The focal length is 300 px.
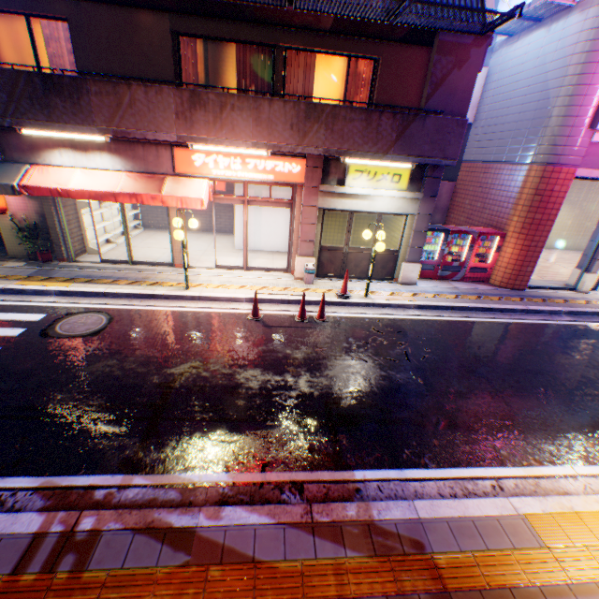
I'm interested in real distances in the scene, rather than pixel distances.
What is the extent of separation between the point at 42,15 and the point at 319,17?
725 cm

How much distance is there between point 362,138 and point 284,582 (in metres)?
9.35

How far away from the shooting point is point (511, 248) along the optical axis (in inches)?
452

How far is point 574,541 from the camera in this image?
12.2ft

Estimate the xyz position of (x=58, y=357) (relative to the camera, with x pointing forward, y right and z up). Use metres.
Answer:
(6.40, -5.15, -1.23)

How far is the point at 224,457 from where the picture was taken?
460 cm

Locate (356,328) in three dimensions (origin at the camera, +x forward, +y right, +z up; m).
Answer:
(8.57, 1.62, -0.82)

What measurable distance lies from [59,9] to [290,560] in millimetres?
12889

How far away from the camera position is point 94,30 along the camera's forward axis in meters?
8.01

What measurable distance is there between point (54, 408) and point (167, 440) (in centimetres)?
218

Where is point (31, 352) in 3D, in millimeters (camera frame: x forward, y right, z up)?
(6465, -5788, -1141)

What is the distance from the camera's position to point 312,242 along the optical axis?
1052 cm

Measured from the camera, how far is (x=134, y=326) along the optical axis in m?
7.73

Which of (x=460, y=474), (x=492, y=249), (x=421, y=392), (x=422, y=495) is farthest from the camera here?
(x=492, y=249)

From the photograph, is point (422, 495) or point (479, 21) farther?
point (479, 21)

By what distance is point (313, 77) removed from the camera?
29.9 feet

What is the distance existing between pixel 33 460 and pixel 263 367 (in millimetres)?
3909

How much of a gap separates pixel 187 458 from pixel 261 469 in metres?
1.14

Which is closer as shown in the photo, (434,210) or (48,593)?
(48,593)

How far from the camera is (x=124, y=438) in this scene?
4.75 metres

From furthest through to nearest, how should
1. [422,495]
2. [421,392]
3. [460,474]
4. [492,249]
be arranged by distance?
[492,249] > [421,392] > [460,474] > [422,495]

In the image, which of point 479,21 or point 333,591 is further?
point 479,21

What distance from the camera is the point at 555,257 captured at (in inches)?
696
